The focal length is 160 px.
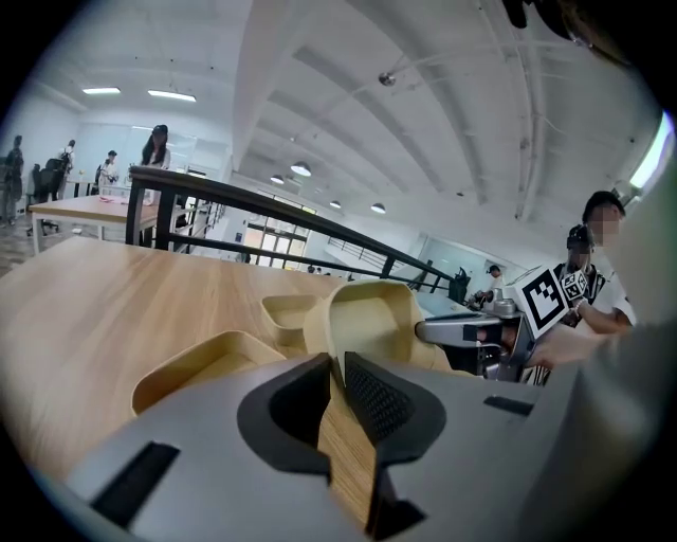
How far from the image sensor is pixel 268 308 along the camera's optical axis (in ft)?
1.082

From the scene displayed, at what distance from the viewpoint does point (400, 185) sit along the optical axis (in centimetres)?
492.1

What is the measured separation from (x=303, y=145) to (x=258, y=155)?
1768 millimetres

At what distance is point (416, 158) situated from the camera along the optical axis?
10.843 ft

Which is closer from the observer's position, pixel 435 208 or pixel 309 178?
pixel 435 208

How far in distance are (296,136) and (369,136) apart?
76.03 inches

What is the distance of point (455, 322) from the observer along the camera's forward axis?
0.523ft

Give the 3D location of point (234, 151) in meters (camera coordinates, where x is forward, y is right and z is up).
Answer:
(2.981, -2.539, 3.018)

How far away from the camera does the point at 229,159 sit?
3115mm

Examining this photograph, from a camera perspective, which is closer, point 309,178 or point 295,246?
point 309,178

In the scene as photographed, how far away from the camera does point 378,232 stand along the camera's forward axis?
20.438ft

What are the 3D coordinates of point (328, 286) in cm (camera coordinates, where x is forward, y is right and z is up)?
(66.0, -3.7, -5.1)

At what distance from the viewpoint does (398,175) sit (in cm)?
437.6

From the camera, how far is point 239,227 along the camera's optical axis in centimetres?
557.4

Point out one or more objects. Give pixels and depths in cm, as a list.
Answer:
- held container [369,323]: 17.2 cm

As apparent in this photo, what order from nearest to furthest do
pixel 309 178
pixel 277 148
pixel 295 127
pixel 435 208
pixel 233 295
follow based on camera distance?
pixel 233 295, pixel 295 127, pixel 277 148, pixel 435 208, pixel 309 178

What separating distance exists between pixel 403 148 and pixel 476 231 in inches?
125.96

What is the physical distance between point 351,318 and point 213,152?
5.195 m
